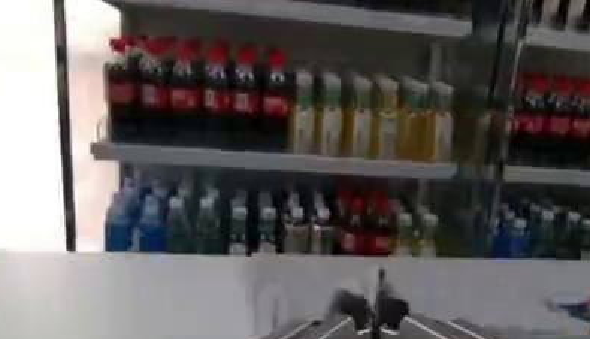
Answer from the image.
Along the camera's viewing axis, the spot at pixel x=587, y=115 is 1.266m out.
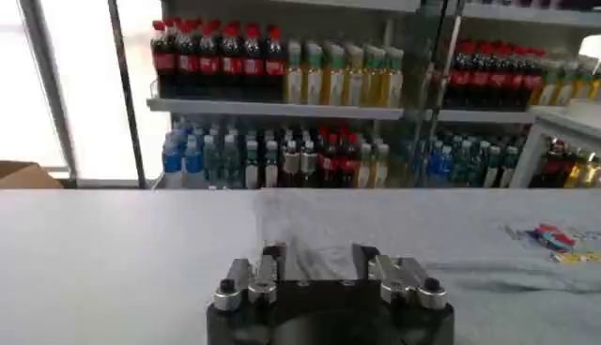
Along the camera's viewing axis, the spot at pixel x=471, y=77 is 1.133m out.
